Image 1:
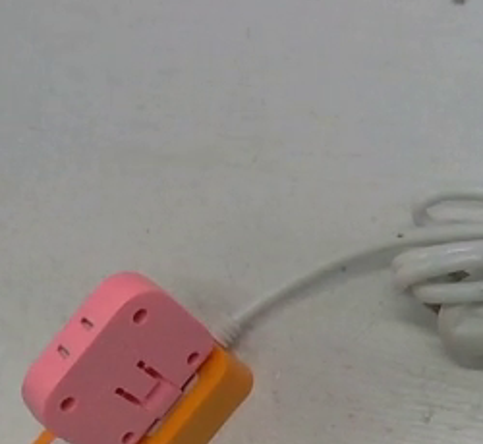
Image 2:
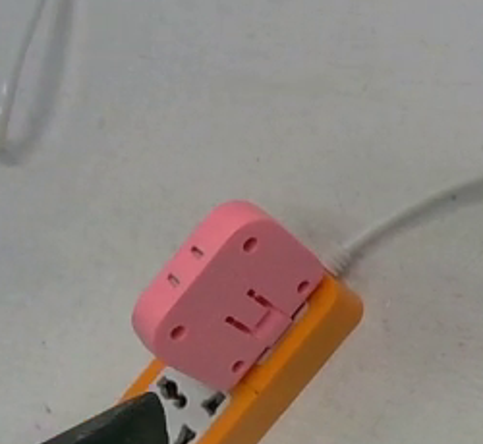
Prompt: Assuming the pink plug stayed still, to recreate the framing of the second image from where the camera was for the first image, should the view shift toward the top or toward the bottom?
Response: toward the bottom

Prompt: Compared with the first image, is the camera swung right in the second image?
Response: no

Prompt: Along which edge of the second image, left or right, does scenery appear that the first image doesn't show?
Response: left

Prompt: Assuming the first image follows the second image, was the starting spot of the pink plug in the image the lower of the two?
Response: no

